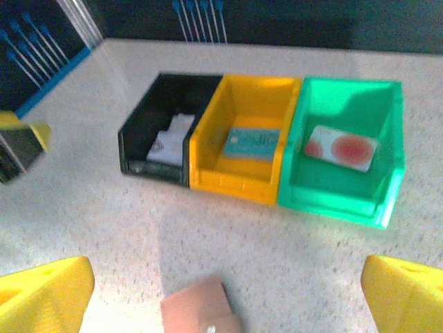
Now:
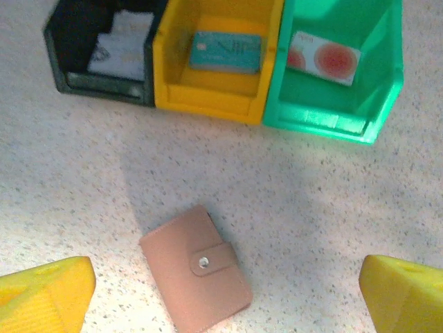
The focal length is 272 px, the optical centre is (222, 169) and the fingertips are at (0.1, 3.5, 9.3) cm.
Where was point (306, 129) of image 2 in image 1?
[318, 210]
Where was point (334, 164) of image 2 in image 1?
[351, 246]
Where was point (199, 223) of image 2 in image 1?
[213, 292]
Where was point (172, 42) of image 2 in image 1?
[206, 137]
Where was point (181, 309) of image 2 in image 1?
out of view
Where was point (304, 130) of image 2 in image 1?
[317, 212]
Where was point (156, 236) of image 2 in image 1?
[174, 300]
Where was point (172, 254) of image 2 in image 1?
[184, 319]
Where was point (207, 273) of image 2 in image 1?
out of view
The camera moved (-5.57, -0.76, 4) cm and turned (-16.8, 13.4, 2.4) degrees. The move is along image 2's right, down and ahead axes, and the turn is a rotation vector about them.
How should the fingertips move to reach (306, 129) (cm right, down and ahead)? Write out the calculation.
In image 1: (318, 210)
Lens distortion: small
With the camera's turn undone = (318, 210) rotated by (16.8, -13.4, -2.4) degrees = (250, 127)
Shift in x = 250 - 306 = -56 px
Pixels from centre = 250 - 222 = 28 px
Depth = (focal length × move right - pixels from centre × move ahead) / shift = (272 × (-5.57) - 28 × 4) / (-56) = (-1515.04 - 112) / (-56) = -1627.04 / (-56) = 29.1 cm
Right of the camera = (x - centre x) × depth / focal length = (306 - 222) × 29.1 / 272 = 9.0 cm
Down from the camera = (y - centre y) × depth / focal length = (129 - 169) × 29.1 / 272 = -4.3 cm
Offset = (right, down, depth) - fingertips = (9.0, -4.3, 29.1) - (0.1, 3.5, 9.3) = (8.9, -7.8, 19.8) cm
Between the fingers? no
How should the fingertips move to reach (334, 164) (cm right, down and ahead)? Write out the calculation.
In image 1: (351, 246)
Lens distortion: small
With the camera's turn undone = (351, 246) rotated by (16.8, -13.4, -2.4) degrees = (278, 158)
Shift in x = 278 - 334 = -56 px
Pixels from centre = 278 - 222 = 56 px
Depth = (focal length × move right - pixels from centre × move ahead) / shift = (272 × (-5.57) - 56 × 4) / (-56) = (-1515.04 - 224) / (-56) = -1739.04 / (-56) = 31.1 cm
Right of the camera = (x - centre x) × depth / focal length = (334 - 222) × 31.1 / 272 = 12.8 cm
Down from the camera = (y - centre y) × depth / focal length = (164 - 169) × 31.1 / 272 = -0.6 cm
Offset = (right, down, depth) - fingertips = (12.8, -0.6, 31.1) - (0.1, 3.5, 9.3) = (12.7, -4.1, 21.8) cm
Between the fingers? no
